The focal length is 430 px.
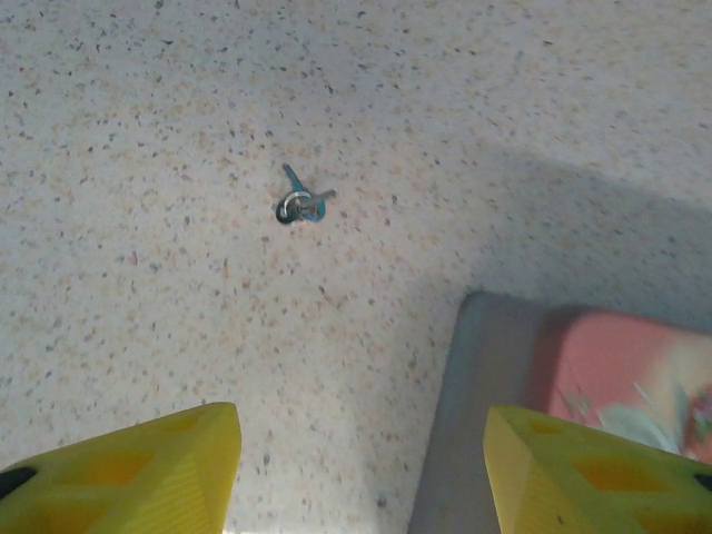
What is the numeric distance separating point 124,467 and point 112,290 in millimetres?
143

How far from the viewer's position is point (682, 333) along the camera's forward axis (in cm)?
15.1

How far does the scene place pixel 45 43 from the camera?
18.4 centimetres

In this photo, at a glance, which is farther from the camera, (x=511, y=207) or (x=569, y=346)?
(x=511, y=207)

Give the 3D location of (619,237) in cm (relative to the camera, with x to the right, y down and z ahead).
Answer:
(14.9, -1.6, 24.4)

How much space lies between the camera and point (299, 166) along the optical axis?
20.7 centimetres

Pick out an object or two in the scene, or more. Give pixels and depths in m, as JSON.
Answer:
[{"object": "key", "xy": [298, 207], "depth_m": 0.203}]

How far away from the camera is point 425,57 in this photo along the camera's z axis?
21.7 cm

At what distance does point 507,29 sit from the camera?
225 mm

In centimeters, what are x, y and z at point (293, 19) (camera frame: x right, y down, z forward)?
(-3.0, -11.7, 20.4)

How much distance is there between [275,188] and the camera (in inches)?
8.08

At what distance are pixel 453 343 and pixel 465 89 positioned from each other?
131mm

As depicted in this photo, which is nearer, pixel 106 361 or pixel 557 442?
pixel 557 442

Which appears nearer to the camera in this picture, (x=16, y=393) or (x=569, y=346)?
(x=569, y=346)

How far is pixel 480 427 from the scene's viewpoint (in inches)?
7.36

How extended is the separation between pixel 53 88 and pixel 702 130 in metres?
0.341

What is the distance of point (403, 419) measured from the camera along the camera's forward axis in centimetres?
22.3

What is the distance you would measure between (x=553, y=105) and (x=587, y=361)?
0.151 metres
